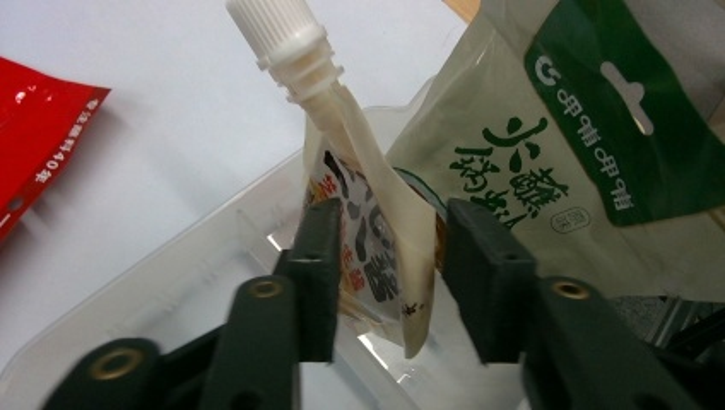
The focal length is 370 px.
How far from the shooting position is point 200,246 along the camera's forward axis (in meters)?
0.214

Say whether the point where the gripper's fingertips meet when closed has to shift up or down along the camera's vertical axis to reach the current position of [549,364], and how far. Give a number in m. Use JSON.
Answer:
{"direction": "down", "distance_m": 0.021}

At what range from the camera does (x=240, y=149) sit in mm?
241

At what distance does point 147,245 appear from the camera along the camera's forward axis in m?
0.211

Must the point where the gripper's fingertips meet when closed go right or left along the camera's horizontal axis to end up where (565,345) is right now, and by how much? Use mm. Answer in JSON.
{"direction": "right", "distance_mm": 23}

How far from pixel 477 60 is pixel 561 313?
0.124 m

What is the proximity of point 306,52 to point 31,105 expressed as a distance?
0.745 feet

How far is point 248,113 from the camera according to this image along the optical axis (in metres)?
0.251

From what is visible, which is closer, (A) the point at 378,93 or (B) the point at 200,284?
(B) the point at 200,284

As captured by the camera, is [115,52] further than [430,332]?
Yes

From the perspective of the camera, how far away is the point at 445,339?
224 mm

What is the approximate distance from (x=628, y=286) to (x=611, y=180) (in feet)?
0.141

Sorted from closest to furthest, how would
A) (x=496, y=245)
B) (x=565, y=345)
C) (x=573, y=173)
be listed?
(x=565, y=345), (x=496, y=245), (x=573, y=173)

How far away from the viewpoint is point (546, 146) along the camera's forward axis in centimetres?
14.7

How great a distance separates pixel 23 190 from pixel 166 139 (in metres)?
0.076

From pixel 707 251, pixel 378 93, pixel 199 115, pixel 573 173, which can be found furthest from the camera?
pixel 378 93

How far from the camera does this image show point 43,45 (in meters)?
0.237

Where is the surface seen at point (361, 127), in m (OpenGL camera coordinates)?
(0.000, 0.016, -0.077)

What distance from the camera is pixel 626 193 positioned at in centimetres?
12.2

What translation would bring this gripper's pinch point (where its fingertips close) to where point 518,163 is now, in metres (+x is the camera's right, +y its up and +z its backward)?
(0.058, 0.024, -0.046)

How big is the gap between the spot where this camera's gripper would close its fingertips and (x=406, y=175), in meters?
0.086

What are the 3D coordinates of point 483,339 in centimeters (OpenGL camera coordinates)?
(2.6, -2.8, -7.8)

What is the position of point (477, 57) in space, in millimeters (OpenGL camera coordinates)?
(49, 62, -157)

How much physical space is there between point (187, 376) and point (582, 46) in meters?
0.135

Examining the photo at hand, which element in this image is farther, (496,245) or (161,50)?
(161,50)

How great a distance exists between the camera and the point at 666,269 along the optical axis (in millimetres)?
120

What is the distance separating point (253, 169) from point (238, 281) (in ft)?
0.232
